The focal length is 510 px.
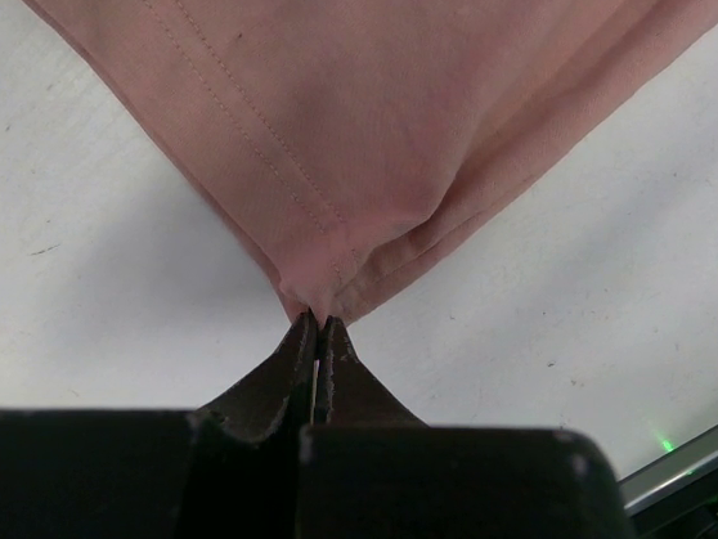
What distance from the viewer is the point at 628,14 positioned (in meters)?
0.138

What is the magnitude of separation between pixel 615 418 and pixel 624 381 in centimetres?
2.1

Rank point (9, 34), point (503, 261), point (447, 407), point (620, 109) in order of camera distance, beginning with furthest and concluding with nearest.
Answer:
1. point (447, 407)
2. point (503, 261)
3. point (620, 109)
4. point (9, 34)

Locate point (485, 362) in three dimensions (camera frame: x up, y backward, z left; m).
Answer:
(-0.036, -0.195, -0.049)

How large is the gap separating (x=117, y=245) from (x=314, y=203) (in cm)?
6.3

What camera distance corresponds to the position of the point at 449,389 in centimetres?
19.9

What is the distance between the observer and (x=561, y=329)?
7.60 inches

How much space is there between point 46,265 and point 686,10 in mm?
199

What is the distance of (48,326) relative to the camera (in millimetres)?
163

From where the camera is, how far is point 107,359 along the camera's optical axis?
0.172 metres

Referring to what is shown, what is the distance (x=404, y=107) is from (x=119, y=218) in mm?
91

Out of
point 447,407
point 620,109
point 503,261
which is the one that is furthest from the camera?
point 447,407

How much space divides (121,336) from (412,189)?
0.109 metres

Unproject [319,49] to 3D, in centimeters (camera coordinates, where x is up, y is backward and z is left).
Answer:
(5.8, -13.3, 1.0)

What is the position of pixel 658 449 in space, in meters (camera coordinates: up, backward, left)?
(-0.083, -0.234, -0.138)

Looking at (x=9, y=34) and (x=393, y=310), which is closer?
(x=9, y=34)

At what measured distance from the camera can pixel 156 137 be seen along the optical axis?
0.454ft

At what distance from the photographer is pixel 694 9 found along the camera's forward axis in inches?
5.41

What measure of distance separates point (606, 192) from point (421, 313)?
0.242 feet

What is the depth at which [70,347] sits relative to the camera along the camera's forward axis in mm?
168

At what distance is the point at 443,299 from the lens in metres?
0.179

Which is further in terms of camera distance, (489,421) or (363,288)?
(489,421)

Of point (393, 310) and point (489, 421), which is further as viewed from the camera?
point (489, 421)
